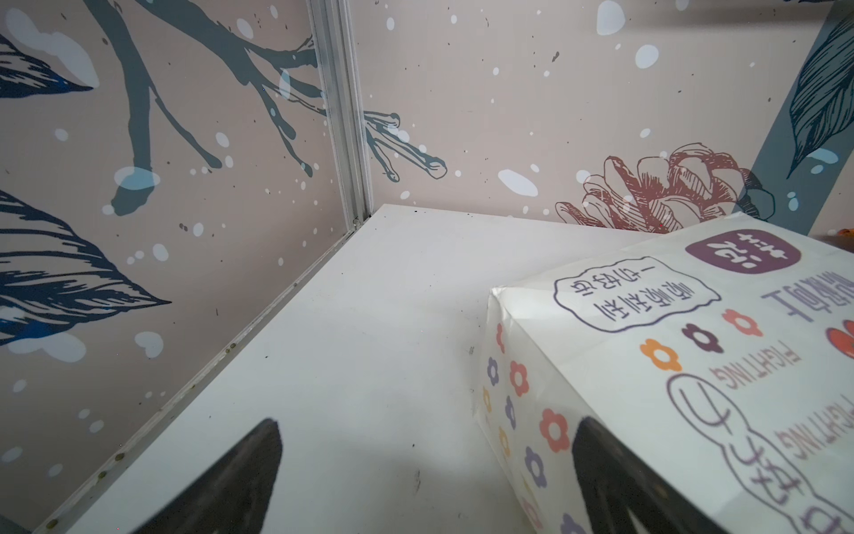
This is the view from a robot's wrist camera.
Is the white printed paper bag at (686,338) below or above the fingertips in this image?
above
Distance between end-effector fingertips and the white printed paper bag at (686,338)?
about 111 mm
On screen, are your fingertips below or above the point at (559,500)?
above
